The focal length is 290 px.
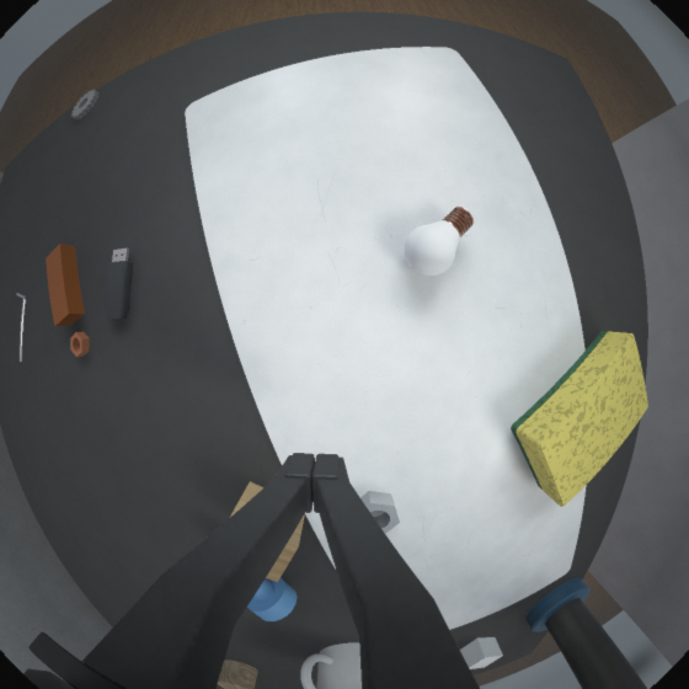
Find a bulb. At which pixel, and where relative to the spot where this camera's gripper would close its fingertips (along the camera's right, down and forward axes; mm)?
(437, 242), offset (55, -97, 19)

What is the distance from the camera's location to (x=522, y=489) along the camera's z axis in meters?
0.164

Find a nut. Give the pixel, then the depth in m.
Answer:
(385,505), 0.149 m

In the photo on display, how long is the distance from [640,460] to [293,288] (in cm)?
63.5

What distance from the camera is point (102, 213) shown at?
14.7cm

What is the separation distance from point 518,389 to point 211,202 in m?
0.223

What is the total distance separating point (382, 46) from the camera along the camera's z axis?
0.136m

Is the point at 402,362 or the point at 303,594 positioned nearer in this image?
the point at 402,362

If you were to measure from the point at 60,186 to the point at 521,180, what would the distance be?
387 millimetres

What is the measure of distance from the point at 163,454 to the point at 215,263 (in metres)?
0.136

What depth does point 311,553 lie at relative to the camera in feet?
0.558

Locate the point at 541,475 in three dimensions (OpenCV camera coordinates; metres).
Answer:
(0.129, 0.086, 0.142)

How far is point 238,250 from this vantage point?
0.489 ft

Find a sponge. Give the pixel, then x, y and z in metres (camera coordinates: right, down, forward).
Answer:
(583,416), at (0.143, 0.043, 0.125)

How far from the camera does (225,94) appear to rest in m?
0.138

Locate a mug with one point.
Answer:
(334, 661)

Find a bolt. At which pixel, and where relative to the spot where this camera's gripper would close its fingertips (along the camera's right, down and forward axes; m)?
(273, 601), offset (-0.040, 0.136, 0.039)

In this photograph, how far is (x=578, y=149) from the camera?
143 mm

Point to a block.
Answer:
(64, 286)

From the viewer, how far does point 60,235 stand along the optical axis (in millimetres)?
147

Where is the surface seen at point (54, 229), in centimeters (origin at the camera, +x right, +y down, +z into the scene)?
(-26.0, -10.3, 14.7)
